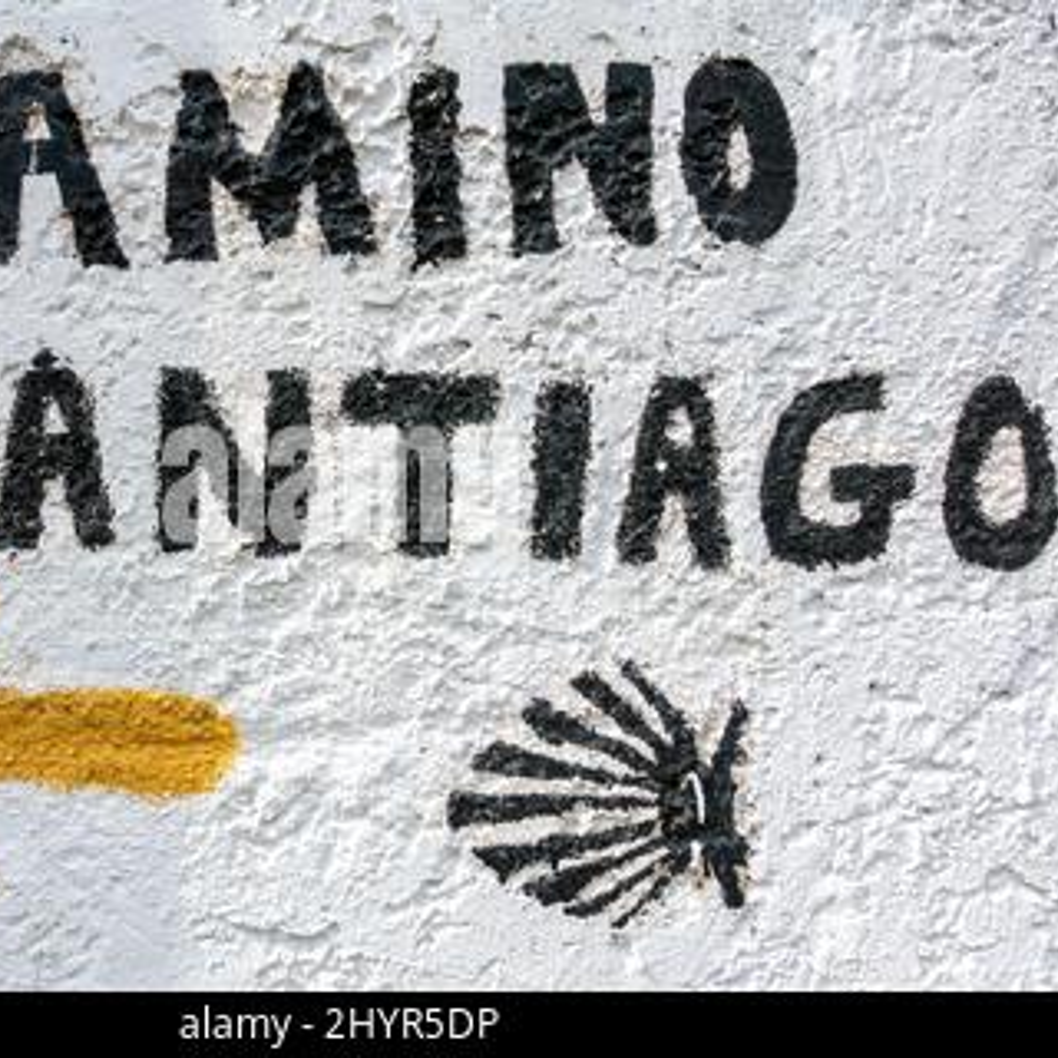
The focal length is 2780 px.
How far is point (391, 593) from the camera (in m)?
1.31
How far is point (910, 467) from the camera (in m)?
1.31
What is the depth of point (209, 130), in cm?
131.0
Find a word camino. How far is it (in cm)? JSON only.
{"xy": [325, 160], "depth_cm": 131.2}
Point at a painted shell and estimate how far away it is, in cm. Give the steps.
Location: (610, 801)
Edges: (451, 811), (735, 795)
Apparent span = √((735 − 451)² + (811 − 795)²) = 284 px
Actual span ≈ 13.4 cm
Depth = focal length × actual span / apparent span = 2780 × 13.4 / 284 = 131.2 cm
